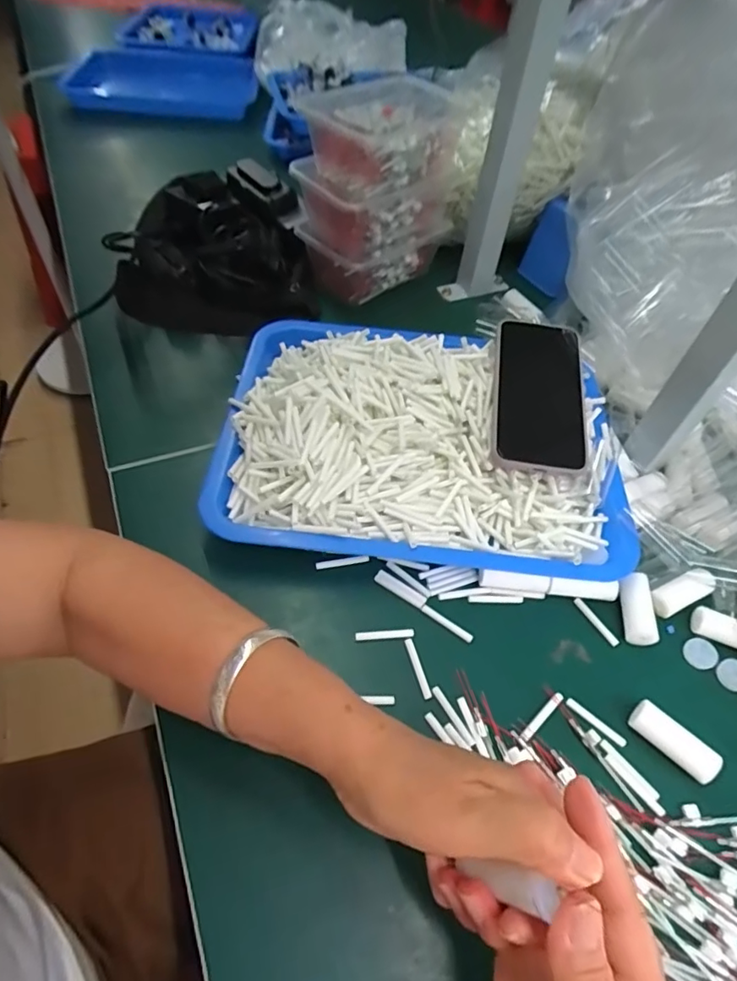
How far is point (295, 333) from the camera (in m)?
0.42
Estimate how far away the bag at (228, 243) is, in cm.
57.2
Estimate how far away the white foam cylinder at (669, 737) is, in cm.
33.3
